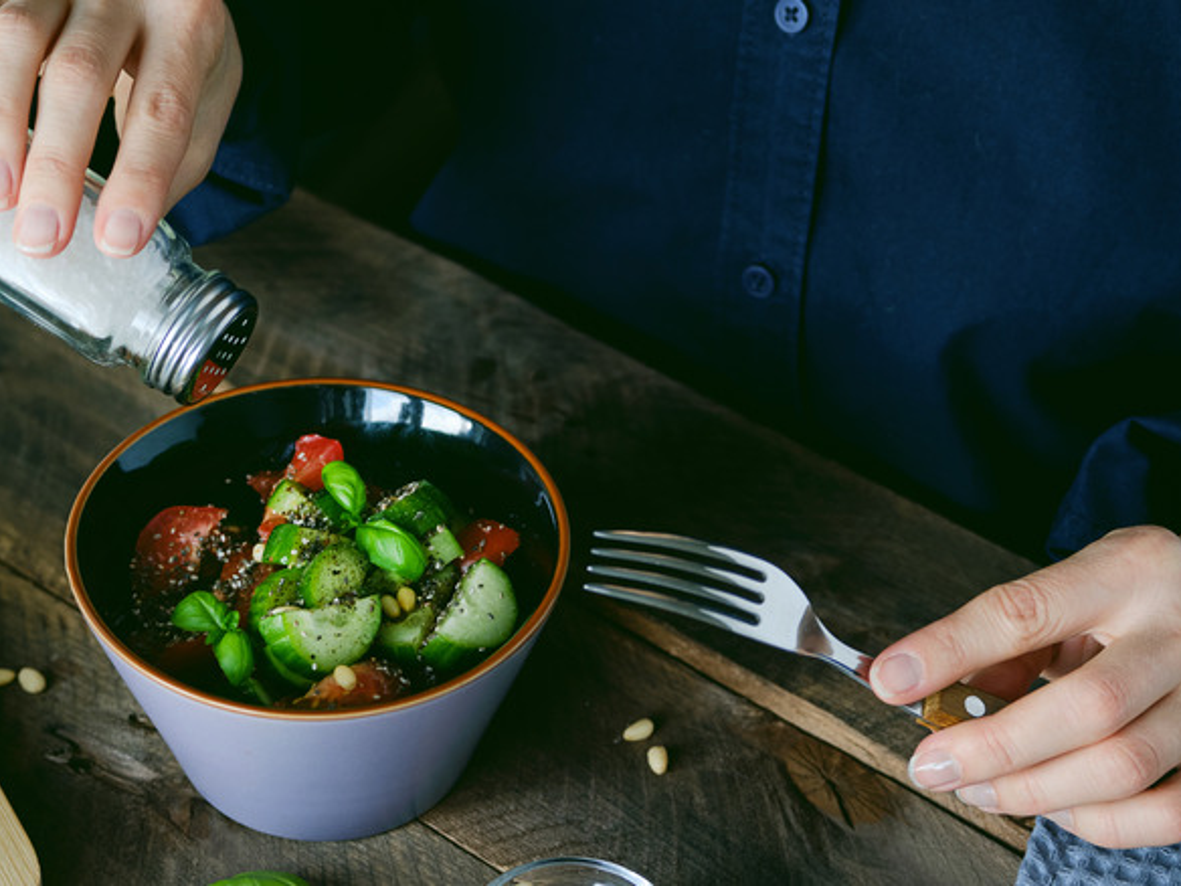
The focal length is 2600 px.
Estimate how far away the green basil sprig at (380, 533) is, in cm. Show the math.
Endpoints: (322, 469), (419, 578)
Physical size ~ 4.0 cm
Size in pixels = sqrt((419 - 322)**2 + (578 - 469)**2) = 146 px
Distance = focal length * physical size / size in pixels = 2600 * 4.0 / 146 = 71.2 cm
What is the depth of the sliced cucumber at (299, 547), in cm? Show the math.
Endpoints: (275, 527), (337, 539)
Physical size ~ 1.8 cm
Size in pixels = sqrt((337 - 275)**2 + (539 - 527)**2) = 63 px
Distance = focal length * physical size / size in pixels = 2600 * 1.8 / 63 = 74.3 cm
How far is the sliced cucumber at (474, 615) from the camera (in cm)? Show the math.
Endpoints: (496, 565), (434, 672)
Physical size ~ 3.4 cm
Size in pixels = sqrt((496 - 434)**2 + (672 - 565)**2) = 124 px
Distance = focal length * physical size / size in pixels = 2600 * 3.4 / 124 = 71.3 cm
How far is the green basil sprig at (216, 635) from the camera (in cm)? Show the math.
Endpoints: (184, 597), (255, 670)
Physical size ~ 2.8 cm
Size in pixels = sqrt((255 - 184)**2 + (670 - 597)**2) = 102 px
Distance = focal length * physical size / size in pixels = 2600 * 2.8 / 102 = 71.4 cm
